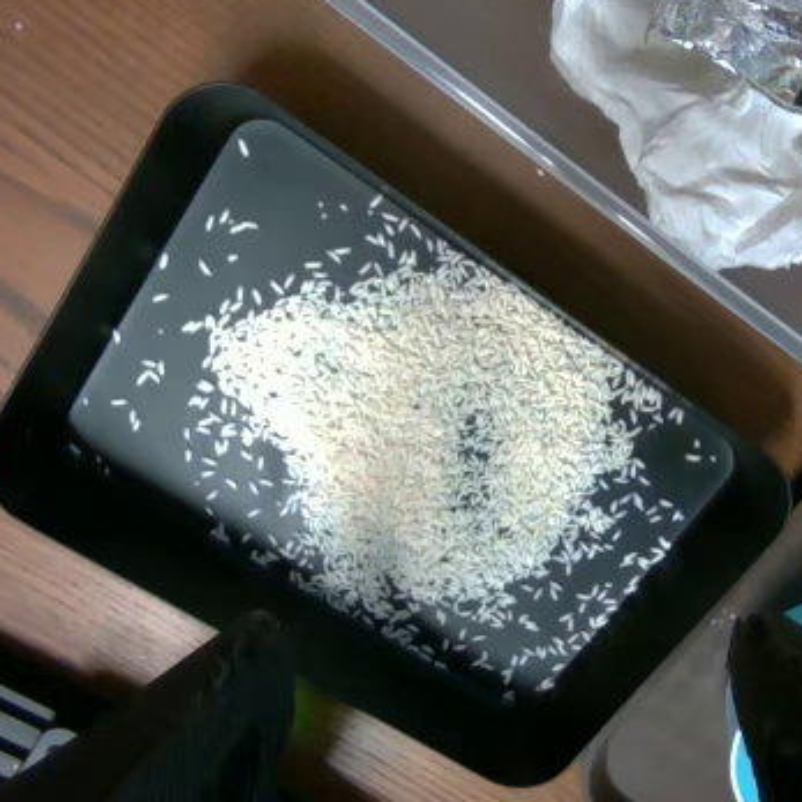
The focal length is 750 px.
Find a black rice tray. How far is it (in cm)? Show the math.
Pixel: (142, 468)
Opposite edges: (84, 268), (652, 666)
Span in pixels = sqrt((652 - 84)^2 + (666 - 268)^2) = 694 px
Real span: about 28.2 cm
Depth = focal length * real span / span in pixels = 750 * 28.2 / 694 = 30.5 cm
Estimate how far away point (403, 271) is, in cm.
29.8
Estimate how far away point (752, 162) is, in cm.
27.0
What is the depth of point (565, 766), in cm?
33.4
